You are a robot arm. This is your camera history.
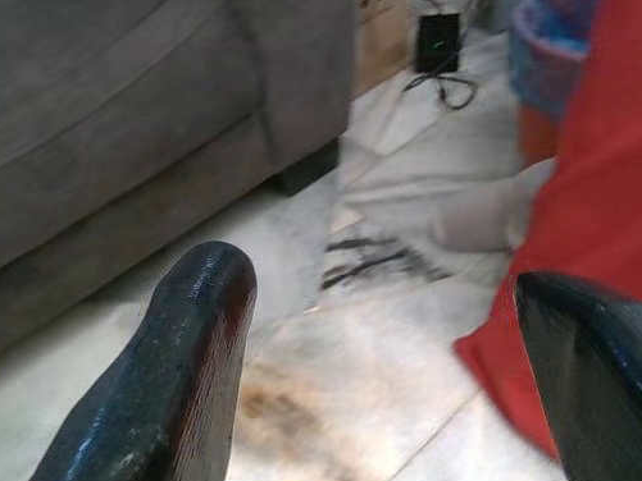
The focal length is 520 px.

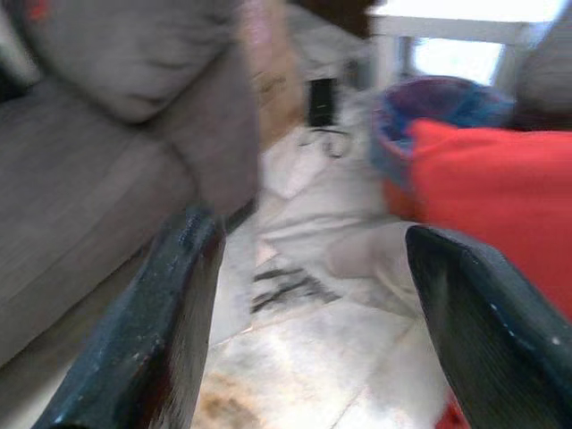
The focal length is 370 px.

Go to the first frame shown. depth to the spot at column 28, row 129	581 millimetres
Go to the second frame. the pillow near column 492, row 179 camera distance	360 millimetres
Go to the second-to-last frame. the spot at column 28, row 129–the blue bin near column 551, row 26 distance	729 millimetres
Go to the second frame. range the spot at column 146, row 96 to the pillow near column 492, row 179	481 millimetres
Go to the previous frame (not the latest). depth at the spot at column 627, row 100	422 millimetres
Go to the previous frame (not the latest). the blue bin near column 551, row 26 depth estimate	785 millimetres
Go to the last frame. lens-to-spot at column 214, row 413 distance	713 millimetres
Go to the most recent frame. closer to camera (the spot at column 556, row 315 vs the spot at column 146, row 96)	the spot at column 556, row 315
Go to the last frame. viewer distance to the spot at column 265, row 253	901 millimetres
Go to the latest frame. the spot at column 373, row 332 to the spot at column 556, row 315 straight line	748 millimetres
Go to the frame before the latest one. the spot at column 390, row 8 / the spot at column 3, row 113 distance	761 millimetres
